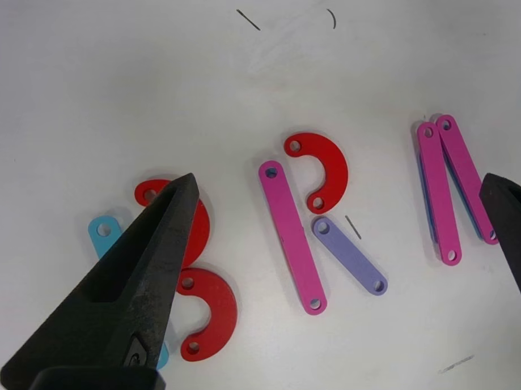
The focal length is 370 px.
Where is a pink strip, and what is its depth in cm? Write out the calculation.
Pixel: (283, 208)
Opposite edges: (267, 161), (318, 314)
Span in pixels = sqrt((318 - 267)**2 + (314 - 161)**2) = 161 px
True span ~ 13.2 cm
Depth = focal length * true span / span in pixels = 370 * 13.2 / 161 = 30.3 cm
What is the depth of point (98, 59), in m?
0.269
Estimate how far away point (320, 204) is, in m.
0.309
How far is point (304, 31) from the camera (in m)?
0.306
